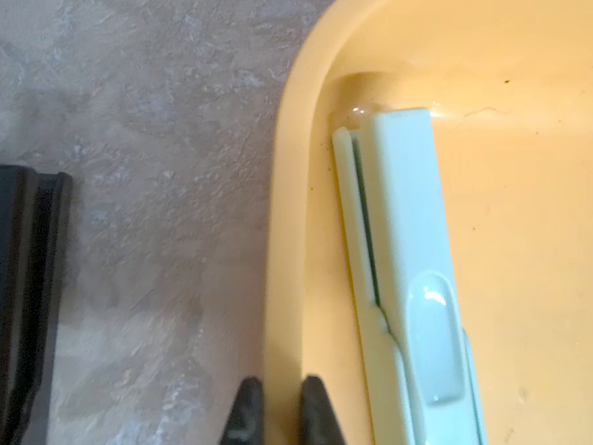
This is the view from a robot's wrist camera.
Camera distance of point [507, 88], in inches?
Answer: Around 6.6 inches
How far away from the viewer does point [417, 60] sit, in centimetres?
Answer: Around 14.8 centimetres
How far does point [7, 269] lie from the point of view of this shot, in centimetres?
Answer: Around 11.8 centimetres
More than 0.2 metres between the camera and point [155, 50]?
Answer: Nope
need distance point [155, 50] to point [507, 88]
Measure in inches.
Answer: Around 5.3 inches
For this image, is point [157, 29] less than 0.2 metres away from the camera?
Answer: Yep
